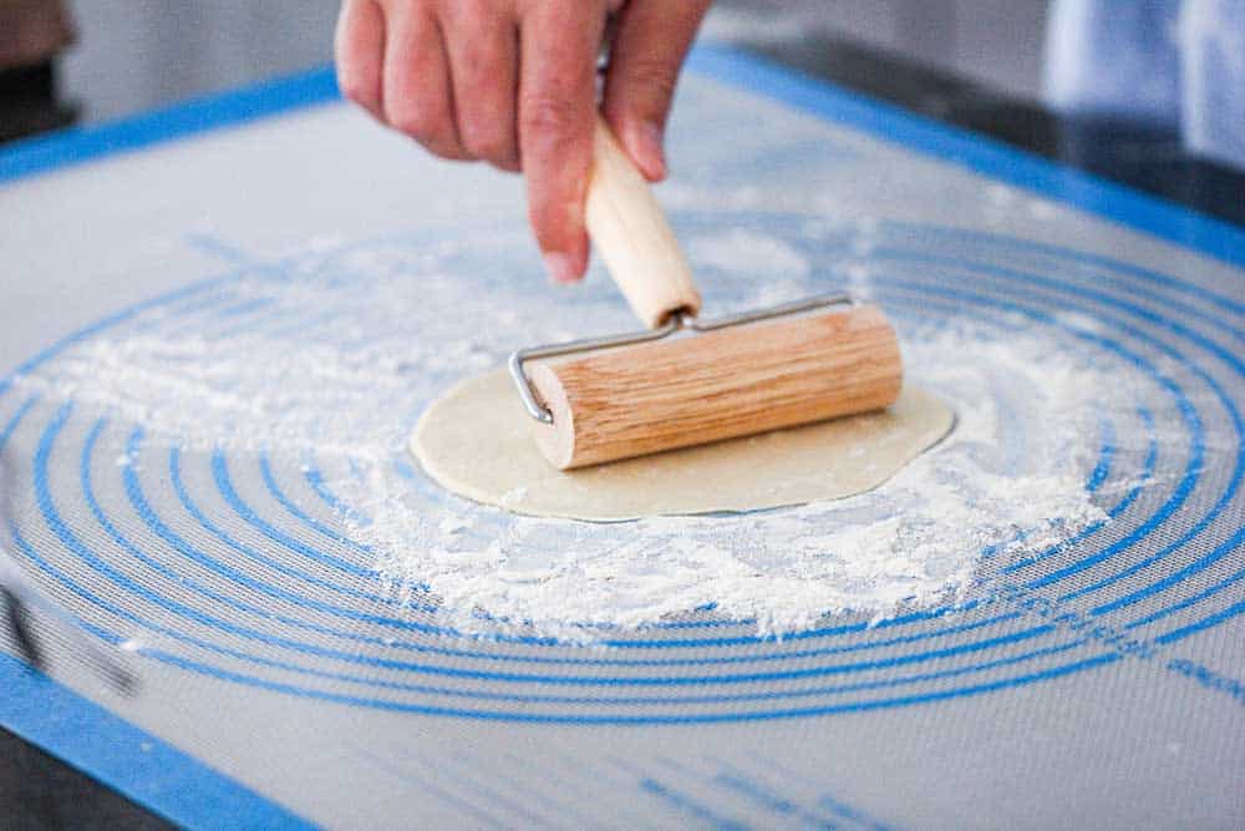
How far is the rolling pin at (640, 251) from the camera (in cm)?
90.7
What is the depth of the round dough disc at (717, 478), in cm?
90.1
